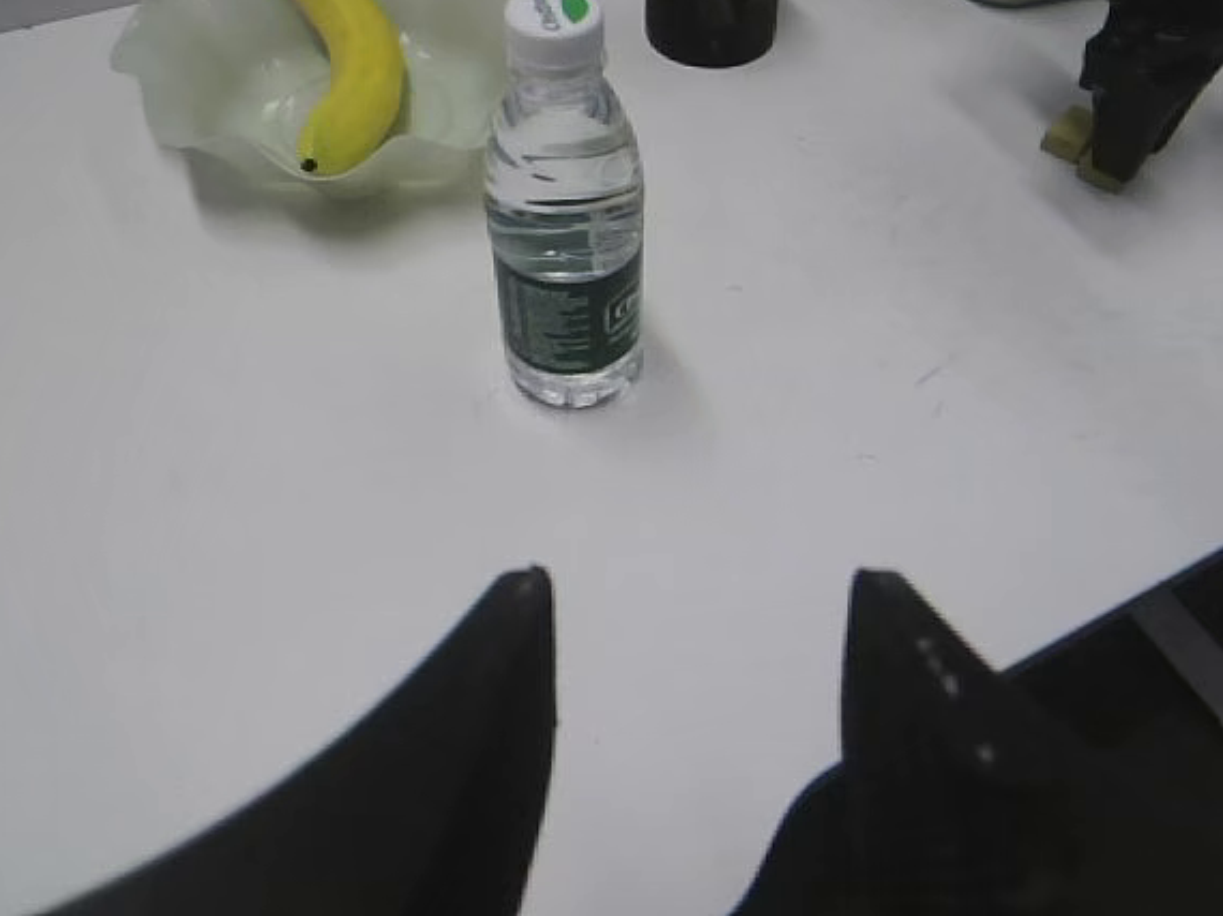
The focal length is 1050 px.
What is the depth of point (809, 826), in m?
0.340
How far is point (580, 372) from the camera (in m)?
0.424
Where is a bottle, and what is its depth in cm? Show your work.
Position in the image: (567, 187)
Opposite edges: (485, 196), (642, 196)
Size in the image = 642 - 485 = 157 px
Actual size ≈ 5.5 cm
Distance = focal length × actual size / size in the image = 1050 × 5.5 / 157 = 36.8 cm
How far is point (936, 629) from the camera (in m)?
0.102
